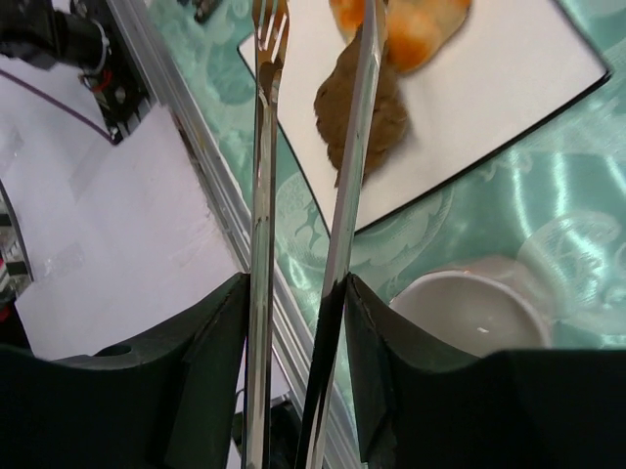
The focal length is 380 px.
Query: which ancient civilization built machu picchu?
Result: the inca
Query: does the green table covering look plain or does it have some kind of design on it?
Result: it has a swirly, rounded design in lighter and darker shades of green.
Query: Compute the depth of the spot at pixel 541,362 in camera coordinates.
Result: The spot at pixel 541,362 is at a depth of 3 cm.
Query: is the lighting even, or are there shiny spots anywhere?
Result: it's not even, since there are bright reflections on the glossy table covering.
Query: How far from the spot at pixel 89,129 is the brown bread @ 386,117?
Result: The vector from the brown bread @ 386,117 to the spot at pixel 89,129 has a length of 49 cm.
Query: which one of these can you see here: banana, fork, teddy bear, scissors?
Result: fork
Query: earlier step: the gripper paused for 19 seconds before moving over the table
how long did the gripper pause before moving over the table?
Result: it paused for 19 seconds.
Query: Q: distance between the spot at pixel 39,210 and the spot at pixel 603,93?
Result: A string stretched from the spot at pixel 39,210 to the spot at pixel 603,93 would measure 81 cm.
